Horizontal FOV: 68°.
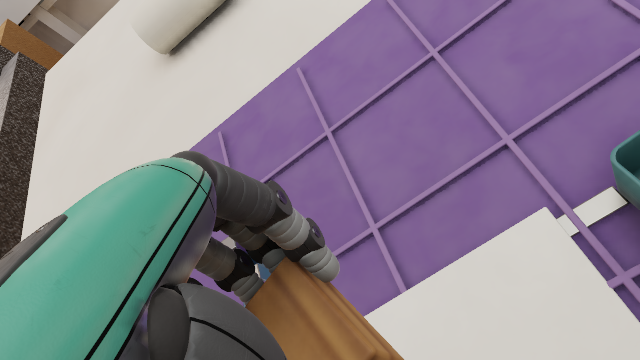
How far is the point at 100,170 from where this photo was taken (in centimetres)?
83.4

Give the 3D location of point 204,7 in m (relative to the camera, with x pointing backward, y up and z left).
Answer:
(-0.816, 0.298, 0.200)

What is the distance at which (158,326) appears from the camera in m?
0.090

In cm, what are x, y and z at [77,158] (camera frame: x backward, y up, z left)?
(-91.0, 4.1, 46.8)

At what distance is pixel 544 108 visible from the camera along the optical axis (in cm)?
39.9

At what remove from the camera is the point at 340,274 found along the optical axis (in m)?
0.441

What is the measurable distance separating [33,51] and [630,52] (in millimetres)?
2992

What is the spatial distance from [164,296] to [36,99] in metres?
1.801

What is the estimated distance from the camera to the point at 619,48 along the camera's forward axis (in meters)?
0.386

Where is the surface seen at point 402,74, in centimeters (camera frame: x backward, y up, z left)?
(-50.2, 11.2, -8.8)

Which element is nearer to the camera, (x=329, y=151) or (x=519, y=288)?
(x=519, y=288)

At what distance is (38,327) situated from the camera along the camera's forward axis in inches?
2.91

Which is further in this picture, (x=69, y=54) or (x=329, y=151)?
(x=69, y=54)

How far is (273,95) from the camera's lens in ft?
2.045

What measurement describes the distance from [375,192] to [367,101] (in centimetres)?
11.1

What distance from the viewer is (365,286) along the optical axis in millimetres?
421

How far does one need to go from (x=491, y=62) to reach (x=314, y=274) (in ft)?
1.105

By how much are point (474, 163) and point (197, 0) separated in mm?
597

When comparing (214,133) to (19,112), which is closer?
(214,133)

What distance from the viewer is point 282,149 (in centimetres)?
56.6

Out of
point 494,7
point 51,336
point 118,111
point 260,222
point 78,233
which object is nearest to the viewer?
point 51,336

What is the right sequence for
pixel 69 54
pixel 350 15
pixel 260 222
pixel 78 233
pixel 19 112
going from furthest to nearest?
1. pixel 19 112
2. pixel 69 54
3. pixel 350 15
4. pixel 260 222
5. pixel 78 233

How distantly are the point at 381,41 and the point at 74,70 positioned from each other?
0.895 m
